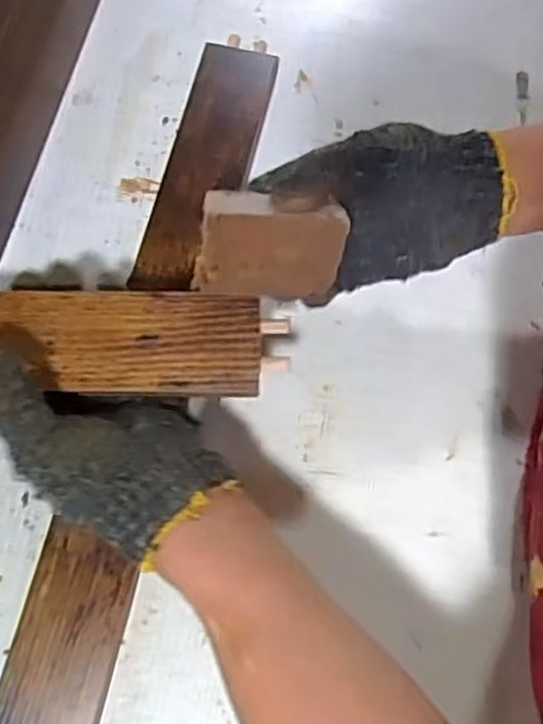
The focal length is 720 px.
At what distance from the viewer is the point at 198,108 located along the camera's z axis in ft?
1.557

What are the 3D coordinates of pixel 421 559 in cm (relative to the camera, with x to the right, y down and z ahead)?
(8.4, 10.8, 42.8)

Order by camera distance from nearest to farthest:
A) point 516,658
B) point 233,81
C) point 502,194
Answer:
point 502,194, point 516,658, point 233,81

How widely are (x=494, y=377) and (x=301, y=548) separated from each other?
0.505 feet

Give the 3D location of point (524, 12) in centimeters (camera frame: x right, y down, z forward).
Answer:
(19.4, -26.6, 51.3)

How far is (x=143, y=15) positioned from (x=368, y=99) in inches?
7.17

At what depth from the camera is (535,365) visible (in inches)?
17.77

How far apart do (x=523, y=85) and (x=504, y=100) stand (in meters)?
0.017

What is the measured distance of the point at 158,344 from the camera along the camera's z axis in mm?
379

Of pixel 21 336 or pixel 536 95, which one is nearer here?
pixel 21 336

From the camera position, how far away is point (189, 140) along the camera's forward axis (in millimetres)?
470

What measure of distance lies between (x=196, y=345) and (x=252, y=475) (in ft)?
0.314

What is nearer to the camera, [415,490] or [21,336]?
[21,336]

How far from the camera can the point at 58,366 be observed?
1.236 feet

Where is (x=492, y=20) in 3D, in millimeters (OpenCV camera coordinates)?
(168, -259, 512)

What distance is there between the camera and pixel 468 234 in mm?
374

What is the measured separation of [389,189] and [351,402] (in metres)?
0.147

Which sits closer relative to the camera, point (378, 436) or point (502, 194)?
point (502, 194)

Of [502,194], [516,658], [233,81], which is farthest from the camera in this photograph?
[233,81]

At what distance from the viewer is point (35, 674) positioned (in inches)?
15.62

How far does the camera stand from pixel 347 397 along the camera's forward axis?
448mm

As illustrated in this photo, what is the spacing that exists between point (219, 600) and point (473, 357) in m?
0.219

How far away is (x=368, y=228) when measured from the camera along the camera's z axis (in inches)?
14.98
